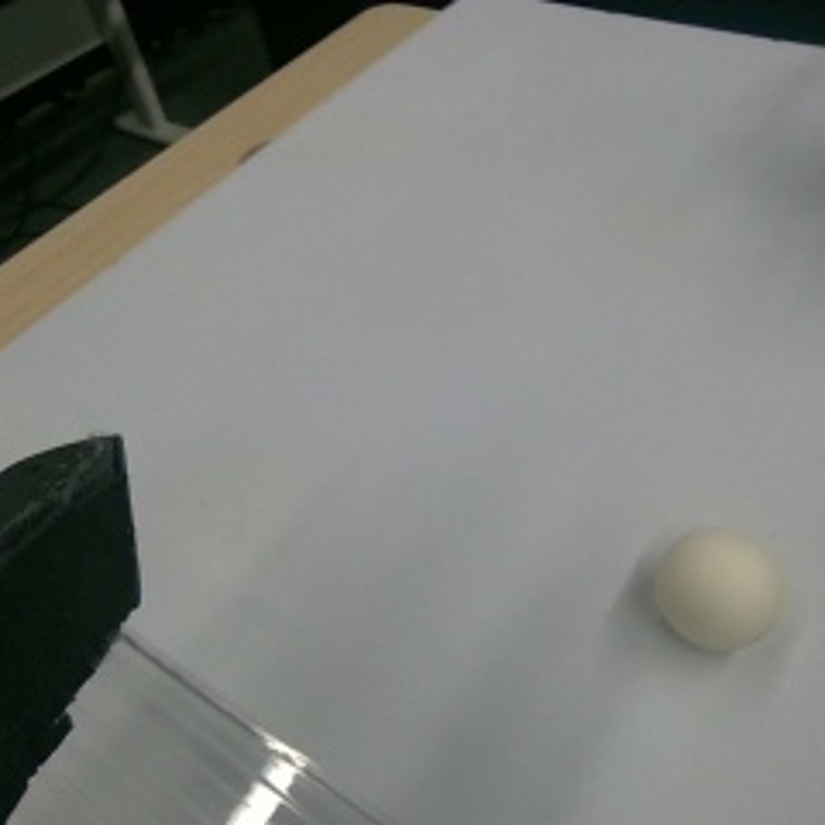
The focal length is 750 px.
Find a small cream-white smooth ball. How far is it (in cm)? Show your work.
Position in the image: (720, 579)
Edges: (658, 591), (782, 591)
Size in the image = 782 - 658 = 124 px
Real size ≈ 4.0 cm
Depth = focal length × real size / size in the image = 750 × 4.0 / 124 = 24.2 cm
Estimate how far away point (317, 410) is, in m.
0.35
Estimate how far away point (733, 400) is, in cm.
33.2
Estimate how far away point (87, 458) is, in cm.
7.7
